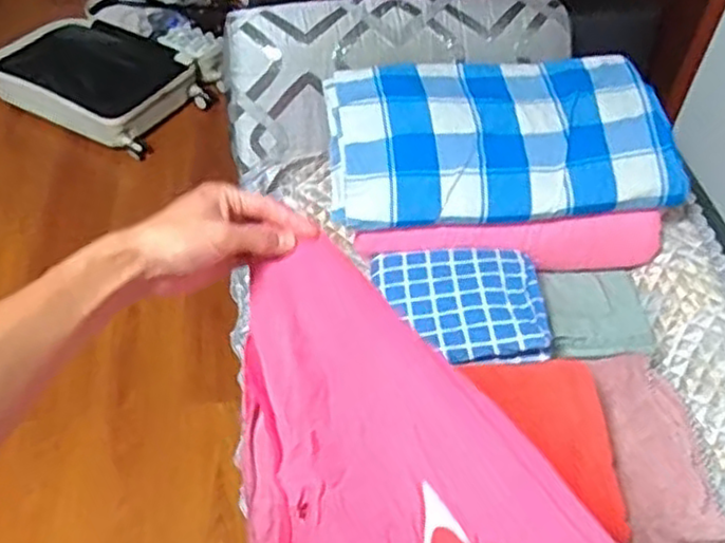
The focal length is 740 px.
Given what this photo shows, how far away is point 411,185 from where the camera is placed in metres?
1.224

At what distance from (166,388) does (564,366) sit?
94.2cm

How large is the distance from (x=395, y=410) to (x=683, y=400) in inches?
31.09

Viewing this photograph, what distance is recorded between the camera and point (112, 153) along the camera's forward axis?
2.063 m

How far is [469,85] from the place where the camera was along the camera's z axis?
1.325m

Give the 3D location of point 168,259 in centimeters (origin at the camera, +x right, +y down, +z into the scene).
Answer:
(-13.4, -0.8, 51.2)

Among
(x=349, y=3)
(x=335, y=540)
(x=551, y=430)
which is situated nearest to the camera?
(x=335, y=540)

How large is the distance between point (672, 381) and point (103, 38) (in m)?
1.965

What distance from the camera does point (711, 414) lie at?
1128 mm

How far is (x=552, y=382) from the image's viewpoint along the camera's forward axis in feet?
3.466

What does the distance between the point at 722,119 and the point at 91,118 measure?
5.219 feet

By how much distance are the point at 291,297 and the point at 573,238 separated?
32.02 inches

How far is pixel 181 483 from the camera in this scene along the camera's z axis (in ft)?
4.938

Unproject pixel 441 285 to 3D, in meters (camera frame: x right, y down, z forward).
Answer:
(0.127, 0.023, 1.195)

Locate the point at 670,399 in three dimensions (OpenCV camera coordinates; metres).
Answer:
(0.478, 0.199, 1.149)

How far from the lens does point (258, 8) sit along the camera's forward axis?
143.7 centimetres

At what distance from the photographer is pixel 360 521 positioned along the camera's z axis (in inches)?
25.16

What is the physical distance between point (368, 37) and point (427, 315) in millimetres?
597

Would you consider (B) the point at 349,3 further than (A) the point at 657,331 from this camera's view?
Yes

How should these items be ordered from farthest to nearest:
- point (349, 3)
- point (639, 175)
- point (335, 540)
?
point (349, 3), point (639, 175), point (335, 540)

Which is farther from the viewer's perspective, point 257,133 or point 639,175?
point 257,133

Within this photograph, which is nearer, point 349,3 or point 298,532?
point 298,532

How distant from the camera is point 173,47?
234.9 cm
